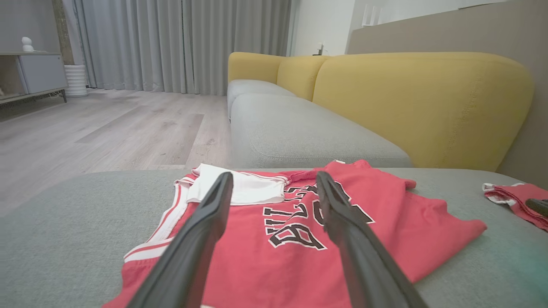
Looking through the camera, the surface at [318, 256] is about 0.21 m away.
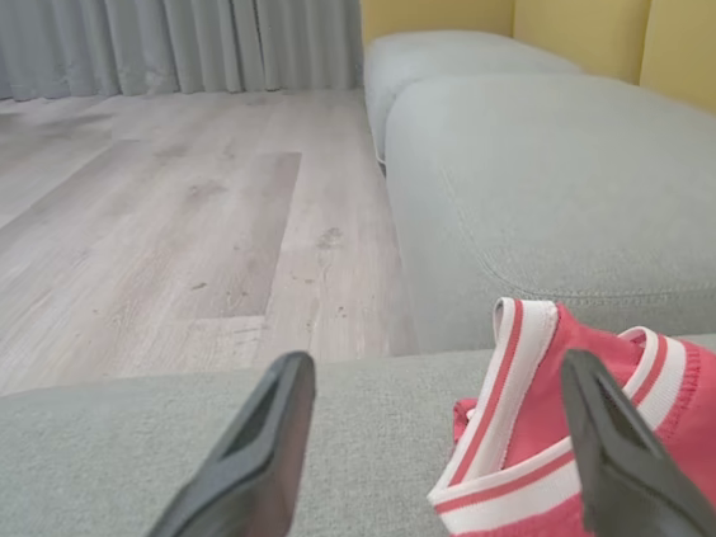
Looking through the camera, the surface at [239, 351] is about 1.08 m away.
